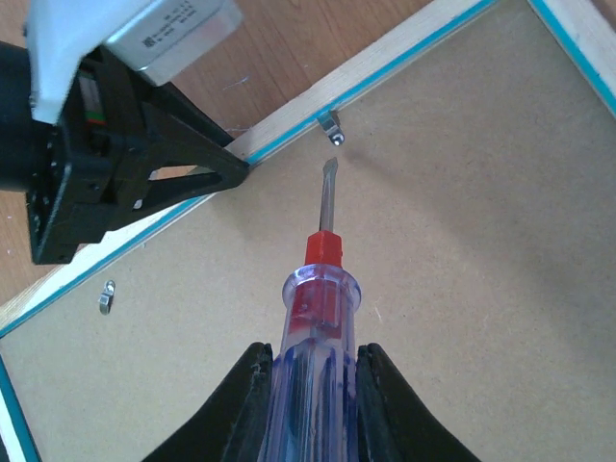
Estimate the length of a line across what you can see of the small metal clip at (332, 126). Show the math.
Physical size ≈ 1.9 cm
Opposite edges: (325, 113), (342, 142)
Apparent size = √((342 - 325)² + (142 - 113)²) = 34 px
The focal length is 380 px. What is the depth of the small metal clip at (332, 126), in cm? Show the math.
Depth = focal length · physical size / apparent size = 380 · 1.9 / 34 = 21.2 cm
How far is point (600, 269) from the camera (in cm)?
17.8
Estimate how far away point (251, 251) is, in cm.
23.2
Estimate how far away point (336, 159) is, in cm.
21.8
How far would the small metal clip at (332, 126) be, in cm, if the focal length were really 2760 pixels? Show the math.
Depth = focal length · physical size / apparent size = 2760 · 1.9 / 34 = 154.2 cm
